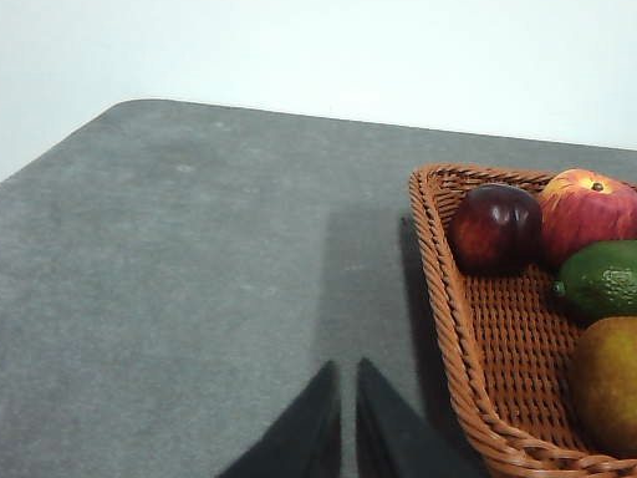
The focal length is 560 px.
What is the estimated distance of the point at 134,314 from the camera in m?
0.346

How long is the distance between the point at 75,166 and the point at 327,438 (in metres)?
0.495

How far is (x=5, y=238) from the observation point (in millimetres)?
409

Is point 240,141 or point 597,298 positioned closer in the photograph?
point 597,298

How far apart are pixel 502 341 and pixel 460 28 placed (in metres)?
0.457

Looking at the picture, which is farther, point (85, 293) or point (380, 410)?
point (85, 293)

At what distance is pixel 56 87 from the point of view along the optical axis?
2.374ft

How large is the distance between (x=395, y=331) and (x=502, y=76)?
46.3 cm

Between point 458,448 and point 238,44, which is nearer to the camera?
point 458,448

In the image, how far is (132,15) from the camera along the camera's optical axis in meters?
0.677

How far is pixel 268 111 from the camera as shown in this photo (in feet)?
2.389

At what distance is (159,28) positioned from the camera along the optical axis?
682mm

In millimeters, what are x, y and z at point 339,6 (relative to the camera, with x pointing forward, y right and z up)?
(659, 24, 270)

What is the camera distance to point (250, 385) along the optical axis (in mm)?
300

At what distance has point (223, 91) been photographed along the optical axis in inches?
28.21

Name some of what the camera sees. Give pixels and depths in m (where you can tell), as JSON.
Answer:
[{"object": "red apple", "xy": [589, 209], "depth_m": 0.369}, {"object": "dark plum-coloured fruit", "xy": [497, 228], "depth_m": 0.369}, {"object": "brown wicker basket", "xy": [465, 315]}, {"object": "green fruit", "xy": [622, 278], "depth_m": 0.326}]

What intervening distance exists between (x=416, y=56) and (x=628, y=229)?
39.1cm

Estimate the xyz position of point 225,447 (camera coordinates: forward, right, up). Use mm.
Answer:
(264, -43, -96)
